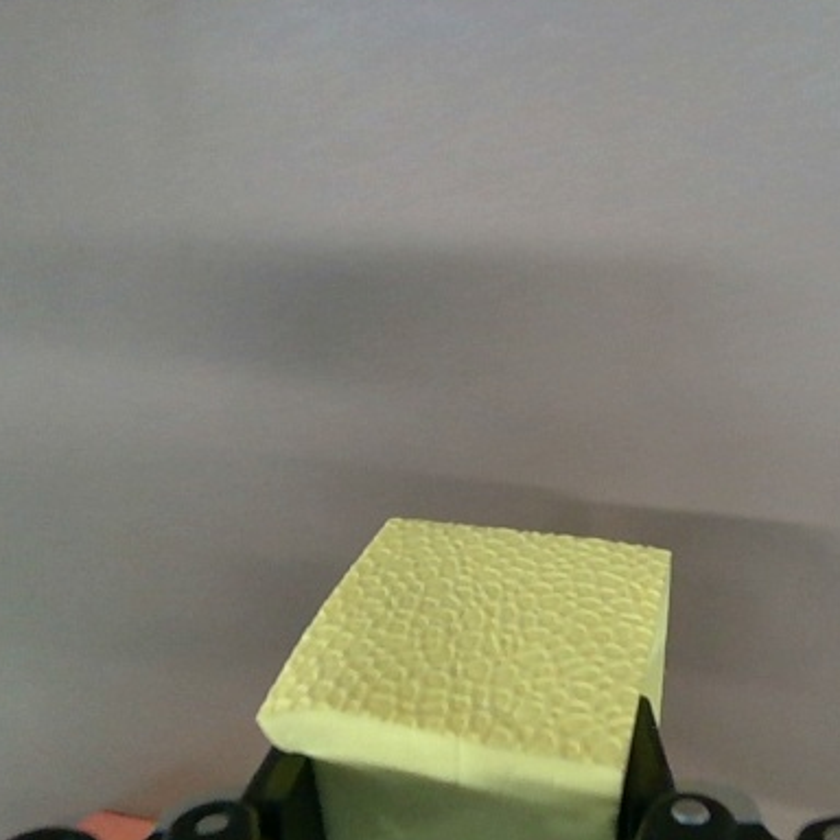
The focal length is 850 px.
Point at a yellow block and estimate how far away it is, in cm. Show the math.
Pixel: (460, 690)
Edge pixels: (260, 725), (627, 751)
Size in the image = √((627 - 260)² + (751 - 725)²) = 368 px
Physical size ≈ 5.5 cm
Depth = focal length · physical size / size in the image = 850 · 5.5 / 368 = 12.7 cm
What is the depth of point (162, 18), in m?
0.22
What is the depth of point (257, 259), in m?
0.23
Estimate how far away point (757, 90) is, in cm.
18.7
